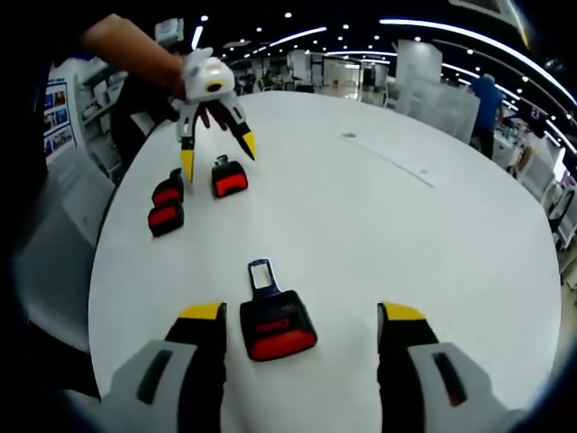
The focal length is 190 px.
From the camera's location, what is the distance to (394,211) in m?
0.236

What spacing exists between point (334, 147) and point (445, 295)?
35.3 cm

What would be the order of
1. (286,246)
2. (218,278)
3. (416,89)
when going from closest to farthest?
(218,278) → (286,246) → (416,89)

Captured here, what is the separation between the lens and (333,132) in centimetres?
47.2

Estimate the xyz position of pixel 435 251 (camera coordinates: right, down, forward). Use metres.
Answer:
(0.171, 0.037, 0.184)

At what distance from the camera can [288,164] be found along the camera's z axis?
1.089 ft

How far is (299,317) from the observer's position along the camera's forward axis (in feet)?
0.400

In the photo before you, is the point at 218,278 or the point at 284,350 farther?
the point at 218,278

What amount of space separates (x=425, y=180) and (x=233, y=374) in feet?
1.318

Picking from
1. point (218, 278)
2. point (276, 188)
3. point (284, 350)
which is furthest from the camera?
point (276, 188)

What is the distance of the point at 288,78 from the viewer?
457.9cm

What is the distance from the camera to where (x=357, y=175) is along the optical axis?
0.302 m

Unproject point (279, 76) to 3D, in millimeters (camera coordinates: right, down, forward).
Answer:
(-467, -4432, 4584)

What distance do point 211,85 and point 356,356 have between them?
0.351 m

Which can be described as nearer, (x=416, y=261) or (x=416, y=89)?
(x=416, y=261)

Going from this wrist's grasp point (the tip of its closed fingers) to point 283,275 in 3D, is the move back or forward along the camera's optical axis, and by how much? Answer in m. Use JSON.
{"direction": "forward", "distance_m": 0.049}

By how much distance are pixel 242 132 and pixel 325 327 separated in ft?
0.954

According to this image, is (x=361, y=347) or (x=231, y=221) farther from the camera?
(x=231, y=221)

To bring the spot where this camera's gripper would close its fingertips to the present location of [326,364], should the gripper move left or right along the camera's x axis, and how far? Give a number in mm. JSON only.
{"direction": "right", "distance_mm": 20}

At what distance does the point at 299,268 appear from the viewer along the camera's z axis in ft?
0.592

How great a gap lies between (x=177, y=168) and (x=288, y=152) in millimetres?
260

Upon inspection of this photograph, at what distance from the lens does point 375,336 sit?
5.01 inches

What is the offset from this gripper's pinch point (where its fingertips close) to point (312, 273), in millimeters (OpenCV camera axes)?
(12, -12, 50)

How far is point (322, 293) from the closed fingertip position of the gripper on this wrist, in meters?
0.040

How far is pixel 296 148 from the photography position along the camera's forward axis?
388mm

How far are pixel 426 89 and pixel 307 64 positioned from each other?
582.3cm

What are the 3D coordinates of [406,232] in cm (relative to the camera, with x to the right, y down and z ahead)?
(13.8, 1.4, 20.8)
